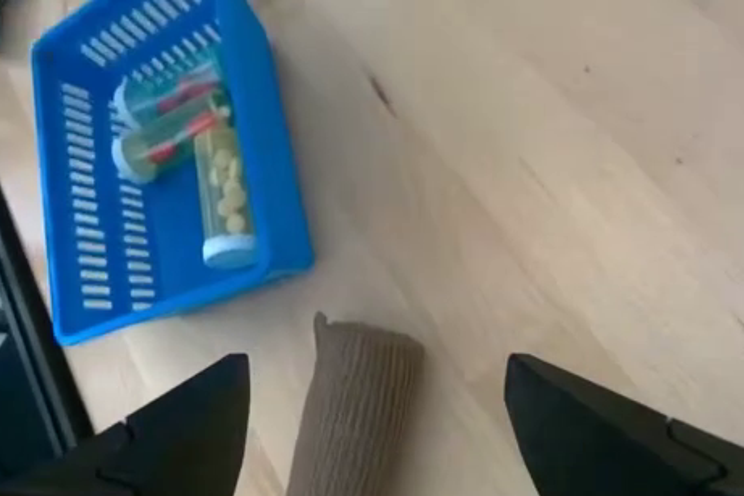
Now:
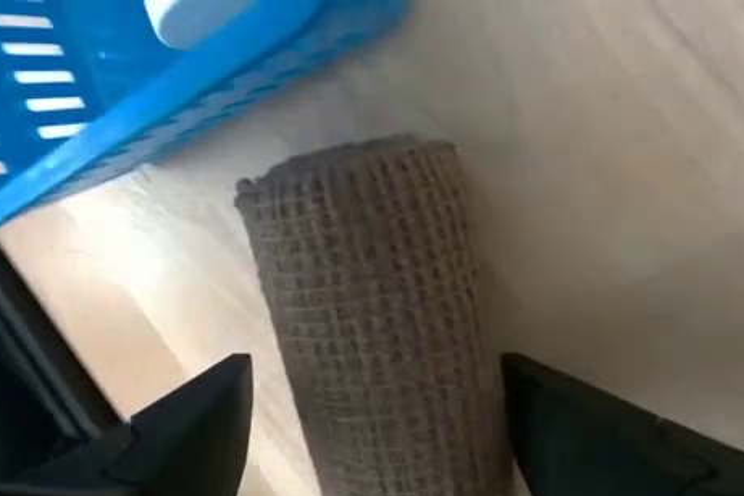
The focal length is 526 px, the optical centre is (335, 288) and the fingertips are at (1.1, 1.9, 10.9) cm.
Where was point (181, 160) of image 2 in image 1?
[196, 317]
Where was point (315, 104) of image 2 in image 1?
[268, 301]
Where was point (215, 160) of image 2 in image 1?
[214, 321]
